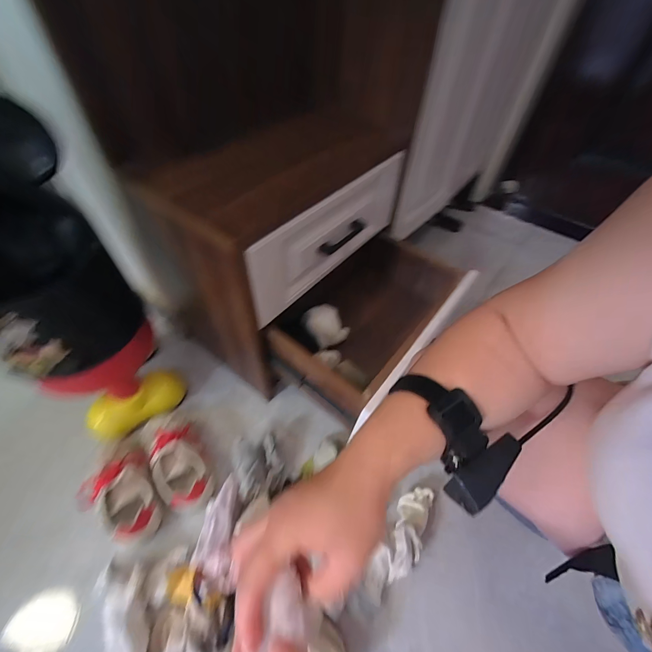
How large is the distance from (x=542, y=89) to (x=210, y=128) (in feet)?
3.87

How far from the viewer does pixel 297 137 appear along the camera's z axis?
750mm

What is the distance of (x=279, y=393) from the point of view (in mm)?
749

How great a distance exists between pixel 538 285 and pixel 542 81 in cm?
128.2

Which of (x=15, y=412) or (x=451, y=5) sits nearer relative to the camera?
(x=451, y=5)

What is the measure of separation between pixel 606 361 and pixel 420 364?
13.0cm

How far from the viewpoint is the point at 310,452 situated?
0.65m

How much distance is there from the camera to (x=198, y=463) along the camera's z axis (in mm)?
592

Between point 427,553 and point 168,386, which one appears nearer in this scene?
point 427,553

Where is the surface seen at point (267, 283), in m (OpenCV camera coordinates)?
(-0.098, -0.070, 0.528)

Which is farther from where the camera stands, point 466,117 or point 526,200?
point 526,200

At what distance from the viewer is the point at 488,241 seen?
47.14 inches

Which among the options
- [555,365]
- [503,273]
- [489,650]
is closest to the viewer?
[555,365]

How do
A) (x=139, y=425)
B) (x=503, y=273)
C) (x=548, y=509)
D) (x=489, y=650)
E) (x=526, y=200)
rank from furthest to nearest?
(x=526, y=200), (x=503, y=273), (x=139, y=425), (x=489, y=650), (x=548, y=509)

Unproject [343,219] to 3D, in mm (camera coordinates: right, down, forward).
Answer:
(31, -195, 585)

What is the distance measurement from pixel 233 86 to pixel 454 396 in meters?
0.67

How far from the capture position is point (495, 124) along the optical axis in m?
1.14

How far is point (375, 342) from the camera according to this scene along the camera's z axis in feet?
2.54

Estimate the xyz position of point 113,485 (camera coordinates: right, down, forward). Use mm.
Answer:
(-365, 275, 549)

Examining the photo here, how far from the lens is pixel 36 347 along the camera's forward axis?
0.46m

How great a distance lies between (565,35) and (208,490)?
1.57 meters

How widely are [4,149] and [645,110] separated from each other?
5.473ft

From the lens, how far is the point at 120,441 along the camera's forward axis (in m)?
0.65
